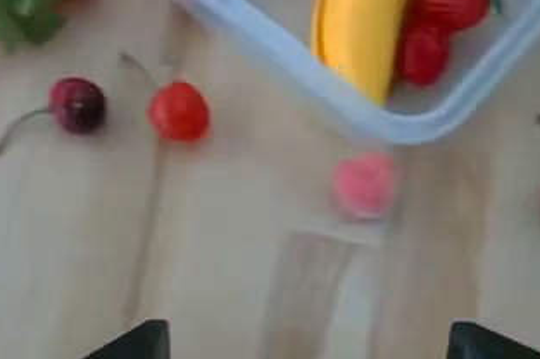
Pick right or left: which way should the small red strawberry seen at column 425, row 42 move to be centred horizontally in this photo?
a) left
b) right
a
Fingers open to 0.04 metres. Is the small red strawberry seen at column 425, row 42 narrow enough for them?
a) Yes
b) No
a
